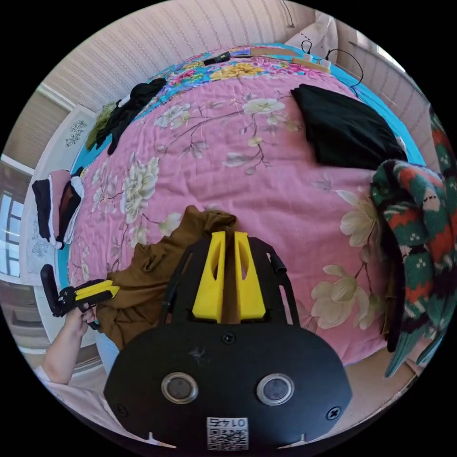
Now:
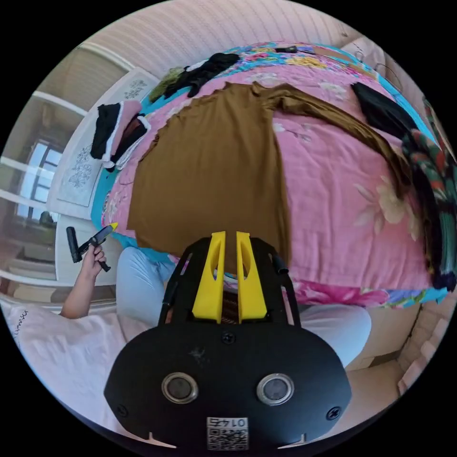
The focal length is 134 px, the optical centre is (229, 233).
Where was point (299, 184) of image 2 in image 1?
hidden
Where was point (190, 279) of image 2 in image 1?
on the gripper
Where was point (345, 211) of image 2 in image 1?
hidden
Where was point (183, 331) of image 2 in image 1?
on the gripper
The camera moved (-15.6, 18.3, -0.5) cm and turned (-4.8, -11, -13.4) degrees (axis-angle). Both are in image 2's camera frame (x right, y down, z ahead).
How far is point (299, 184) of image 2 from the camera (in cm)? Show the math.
Same point in image 1: hidden, so can't triangulate
Depth: about 21.4 cm
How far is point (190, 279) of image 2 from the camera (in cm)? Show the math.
Same point in image 1: it moves with the camera, so can't triangulate
Depth: about 7.5 cm
